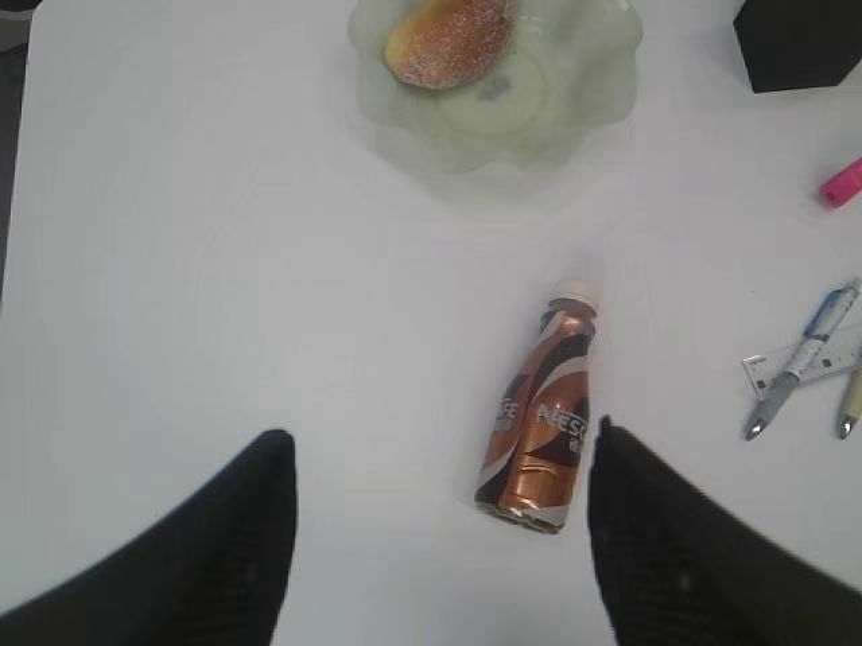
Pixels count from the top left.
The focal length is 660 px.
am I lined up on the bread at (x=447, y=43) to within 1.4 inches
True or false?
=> False
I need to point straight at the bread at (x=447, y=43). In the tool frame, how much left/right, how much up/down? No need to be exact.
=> 1 centimeter to the right / 7 centimeters up
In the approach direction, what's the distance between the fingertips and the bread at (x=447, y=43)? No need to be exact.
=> About 42 centimeters
